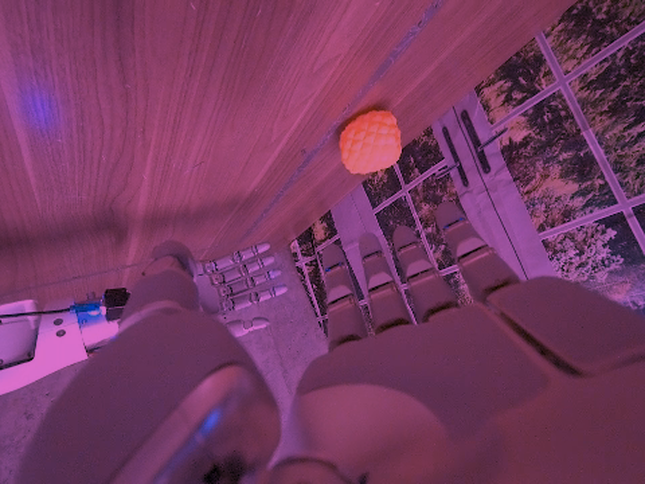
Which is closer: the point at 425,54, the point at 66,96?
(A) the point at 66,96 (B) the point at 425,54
(A)
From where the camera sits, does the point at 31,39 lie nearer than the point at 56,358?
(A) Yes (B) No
(A)
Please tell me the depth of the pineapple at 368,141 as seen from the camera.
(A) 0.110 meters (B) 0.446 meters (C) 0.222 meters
(B)
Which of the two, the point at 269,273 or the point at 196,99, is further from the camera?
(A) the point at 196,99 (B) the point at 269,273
(B)
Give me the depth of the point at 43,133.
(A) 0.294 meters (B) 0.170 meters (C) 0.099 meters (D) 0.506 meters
(A)
